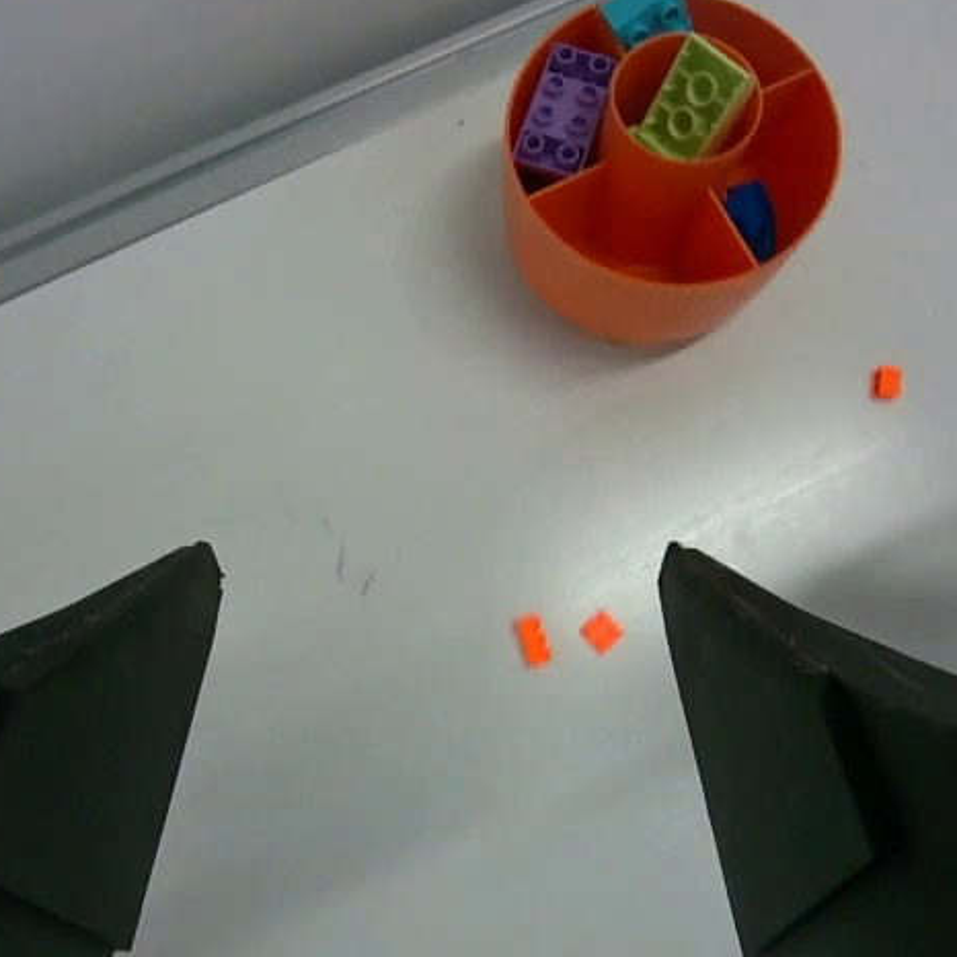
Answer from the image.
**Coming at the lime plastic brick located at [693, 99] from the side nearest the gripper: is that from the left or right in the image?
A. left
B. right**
A. left

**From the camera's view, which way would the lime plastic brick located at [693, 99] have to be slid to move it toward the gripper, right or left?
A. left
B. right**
A. left

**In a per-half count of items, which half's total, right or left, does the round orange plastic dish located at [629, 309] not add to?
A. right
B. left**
B. left

